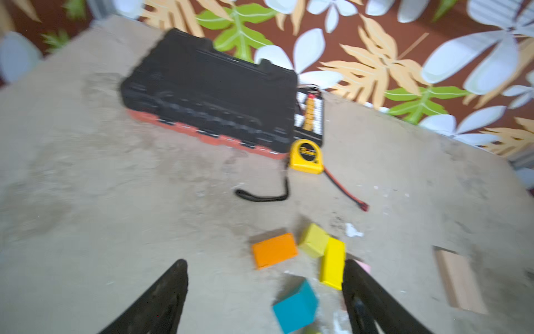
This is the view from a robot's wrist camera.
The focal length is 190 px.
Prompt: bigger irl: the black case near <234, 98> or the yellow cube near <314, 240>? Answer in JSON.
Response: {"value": "black case"}

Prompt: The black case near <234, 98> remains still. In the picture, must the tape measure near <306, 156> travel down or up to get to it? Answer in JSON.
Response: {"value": "up"}

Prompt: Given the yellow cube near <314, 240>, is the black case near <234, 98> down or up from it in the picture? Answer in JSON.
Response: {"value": "up"}

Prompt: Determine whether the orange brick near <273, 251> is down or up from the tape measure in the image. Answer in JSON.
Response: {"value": "down"}

